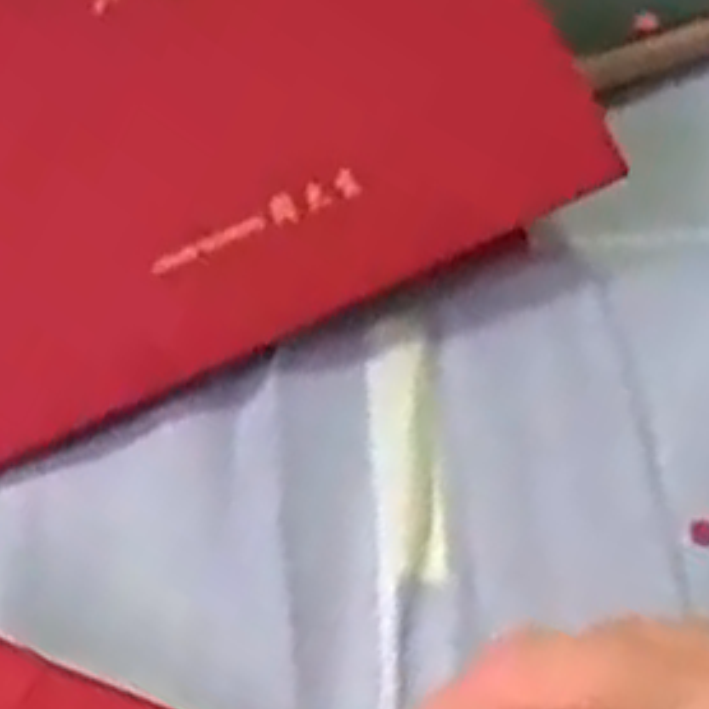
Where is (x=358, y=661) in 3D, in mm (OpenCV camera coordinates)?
(1, 51, 304)

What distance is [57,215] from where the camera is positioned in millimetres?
344

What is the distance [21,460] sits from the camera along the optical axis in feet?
1.091

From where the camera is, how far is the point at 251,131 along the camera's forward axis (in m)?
0.349

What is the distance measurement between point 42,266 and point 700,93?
150mm

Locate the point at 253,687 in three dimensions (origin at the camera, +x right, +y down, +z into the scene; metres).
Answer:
(-0.016, 0.054, 0.302)

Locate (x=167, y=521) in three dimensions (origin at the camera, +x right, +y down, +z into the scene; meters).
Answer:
(-0.033, 0.029, 0.324)

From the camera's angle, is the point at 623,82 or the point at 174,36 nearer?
the point at 174,36

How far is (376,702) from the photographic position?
0.300 m

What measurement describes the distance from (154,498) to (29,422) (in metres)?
0.028

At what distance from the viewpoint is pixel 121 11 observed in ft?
1.160

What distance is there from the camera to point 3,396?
0.334m

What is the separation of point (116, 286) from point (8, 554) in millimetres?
53

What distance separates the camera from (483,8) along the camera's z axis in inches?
13.93

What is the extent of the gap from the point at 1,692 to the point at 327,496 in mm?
70

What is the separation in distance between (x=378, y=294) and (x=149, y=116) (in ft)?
0.187

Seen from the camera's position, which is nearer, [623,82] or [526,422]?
[526,422]

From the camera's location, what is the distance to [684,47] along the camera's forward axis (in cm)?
39.3

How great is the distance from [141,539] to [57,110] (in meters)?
0.086

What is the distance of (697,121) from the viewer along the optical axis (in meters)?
0.389
